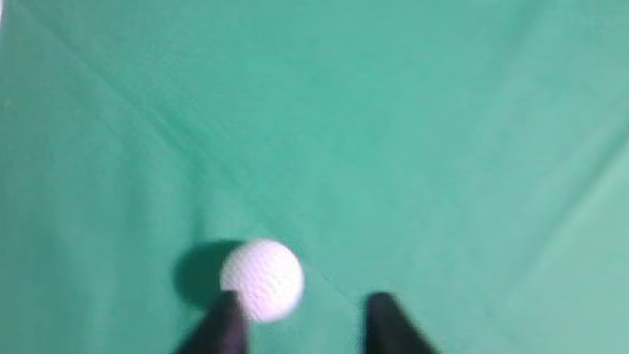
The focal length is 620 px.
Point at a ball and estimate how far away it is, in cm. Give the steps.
Position in the image: (261, 270)
Opposite edges: (237, 248), (292, 309)
Span in the image = sqrt((292 - 237)^2 + (309 - 248)^2) = 82 px
Physical span ≈ 4.0 cm
Distance = focal length * physical span / span in the image = 620 * 4.0 / 82 = 30.2 cm
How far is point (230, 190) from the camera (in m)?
0.337
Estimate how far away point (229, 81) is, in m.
0.351
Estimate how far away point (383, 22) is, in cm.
36.3
